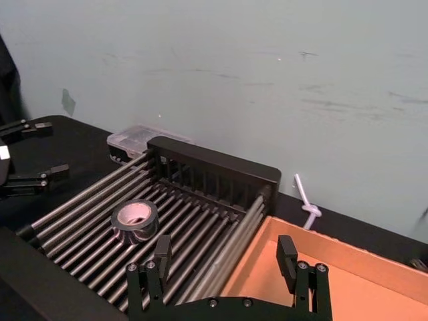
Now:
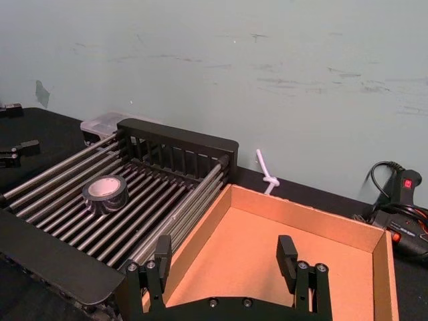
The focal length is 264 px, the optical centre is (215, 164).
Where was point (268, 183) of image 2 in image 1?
[308, 213]
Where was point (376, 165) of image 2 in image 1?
out of view
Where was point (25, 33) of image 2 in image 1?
[55, 42]
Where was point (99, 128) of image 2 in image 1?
[127, 144]
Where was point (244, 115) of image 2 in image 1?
[284, 137]
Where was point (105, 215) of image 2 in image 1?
[134, 245]
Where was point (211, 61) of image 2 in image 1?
[251, 78]
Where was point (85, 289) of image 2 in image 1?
out of view
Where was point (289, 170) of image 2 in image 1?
[331, 199]
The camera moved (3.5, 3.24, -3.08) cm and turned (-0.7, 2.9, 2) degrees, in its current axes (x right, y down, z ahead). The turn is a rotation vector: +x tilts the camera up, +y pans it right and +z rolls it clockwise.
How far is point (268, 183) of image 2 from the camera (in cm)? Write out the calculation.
In image 1: (308, 213)
Lens distortion: small
Without the rotation = (308, 213) rotated by (0.7, -2.9, -2) degrees = (295, 206)
Shift in x = 295 − 268 = 27 px
Pixels from centre = 295 − 215 = 80 px
Depth = (focal length × move right − pixels from centre × move ahead) ÷ shift = (264 × 3.5 − 80 × (-3.08)) ÷ 27 = (924 − (-246.4)) ÷ 27 = 1170.4 ÷ 27 = 43.3 cm
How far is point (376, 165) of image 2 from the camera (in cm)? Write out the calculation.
In image 1: out of view, so can't triangulate
Estimated depth ≈ 37.2 cm
